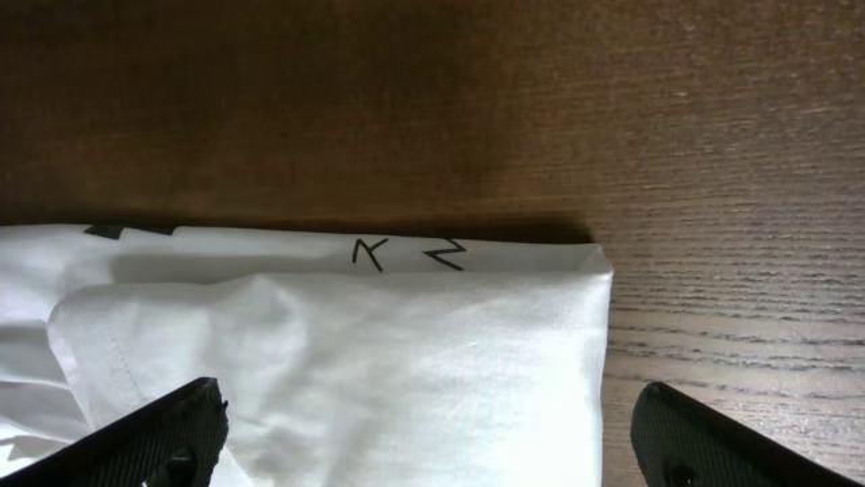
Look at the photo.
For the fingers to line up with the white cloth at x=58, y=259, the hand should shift 169 millimeters left.
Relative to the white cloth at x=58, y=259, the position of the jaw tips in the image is lower.
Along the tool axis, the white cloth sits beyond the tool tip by 103 millimeters.
